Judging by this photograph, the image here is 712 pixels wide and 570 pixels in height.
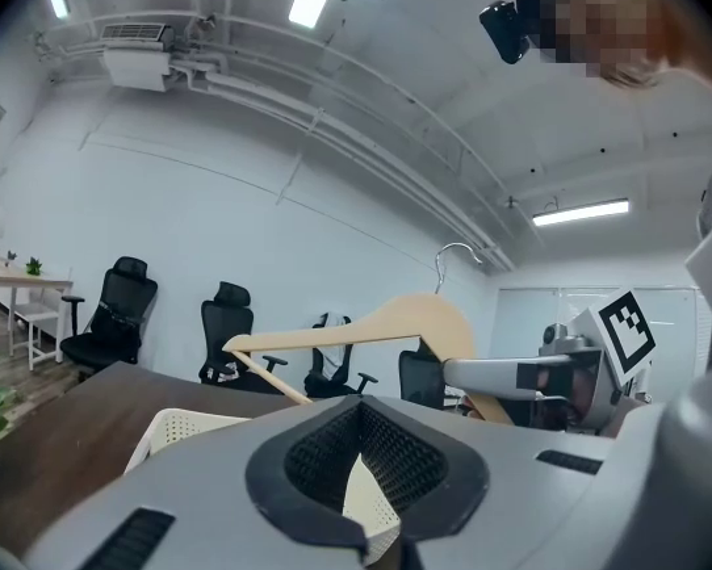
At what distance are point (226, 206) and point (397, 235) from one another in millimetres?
2025

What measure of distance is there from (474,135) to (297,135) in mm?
2316

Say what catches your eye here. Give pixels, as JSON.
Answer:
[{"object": "cream container", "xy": [181, 430]}]

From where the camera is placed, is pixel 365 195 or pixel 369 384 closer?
pixel 369 384

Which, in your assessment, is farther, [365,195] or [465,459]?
[365,195]

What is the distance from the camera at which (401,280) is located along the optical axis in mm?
2553

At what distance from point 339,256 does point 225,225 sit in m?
1.22

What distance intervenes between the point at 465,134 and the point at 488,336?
3.30 meters

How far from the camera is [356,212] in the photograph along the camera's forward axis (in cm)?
234.1

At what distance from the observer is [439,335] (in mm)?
182

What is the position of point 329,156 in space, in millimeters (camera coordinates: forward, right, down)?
(2227, -329, -1582)

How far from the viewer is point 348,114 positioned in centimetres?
216.1

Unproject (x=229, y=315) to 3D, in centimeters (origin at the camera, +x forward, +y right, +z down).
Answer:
(151.3, -108.1, 25.2)

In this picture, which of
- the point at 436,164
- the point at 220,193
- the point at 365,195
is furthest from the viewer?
the point at 436,164

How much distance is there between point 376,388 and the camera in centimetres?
220.9

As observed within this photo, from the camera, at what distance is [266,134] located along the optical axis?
6.179ft

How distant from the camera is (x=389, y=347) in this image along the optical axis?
2.35 m

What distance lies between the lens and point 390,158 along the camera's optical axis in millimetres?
1862
